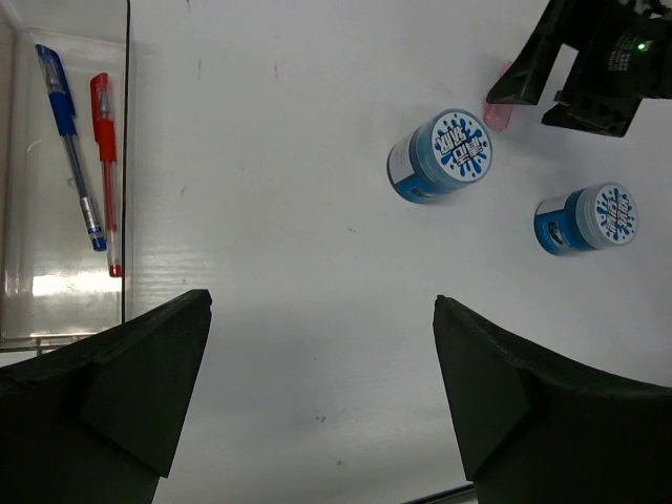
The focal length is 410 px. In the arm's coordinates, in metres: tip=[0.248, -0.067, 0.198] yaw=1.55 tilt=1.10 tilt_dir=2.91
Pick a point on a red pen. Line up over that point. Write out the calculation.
Red pen: at (101, 97)
Spot straight below the gripper: (239, 315)
Gap right in the image ≈ -0.109 m
Gap up in the image ≈ 0.155 m
Image right, in the arm's axes = (cos(yaw), sin(yaw)) = (cos(1.55), sin(1.55)) = (0.021, 1.000)
Image up, in the arm's axes = (-sin(yaw), cos(yaw)) = (-1.000, 0.021)
Move = gap right × image right + gap up × image up = -0.109 × (0.021, 1.000) + 0.155 × (-1.000, 0.021) = (-0.157, -0.106) m
Target = tip + move = (0.248, -0.067) + (-0.157, -0.106) = (0.091, -0.173) m
Length of the move = √((-0.157)² + (-0.106)²) = 0.189 m
Already lined up (within 0.02 m)? 0.189 ≥ 0.02, so no
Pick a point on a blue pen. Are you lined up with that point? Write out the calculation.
Blue pen: at (61, 102)
Spot straight below the gripper: (239, 315)
Gap right in the image ≈ -0.132 m
Gap up in the image ≈ 0.143 m
Image right, in the arm's axes = (cos(yaw), sin(yaw)) = (cos(1.55), sin(1.55)) = (0.021, 1.000)
Image up, in the arm's axes = (-sin(yaw), cos(yaw)) = (-1.000, 0.021)
Move = gap right × image right + gap up × image up = -0.132 × (0.021, 1.000) + 0.143 × (-1.000, 0.021) = (-0.146, -0.129) m
Target = tip + move = (0.248, -0.067) + (-0.146, -0.129) = (0.102, -0.196) m
Length of the move = √((-0.146)² + (-0.129)²) = 0.195 m
Lined up (within 0.02 m)? 0.195 ≥ 0.02, so no
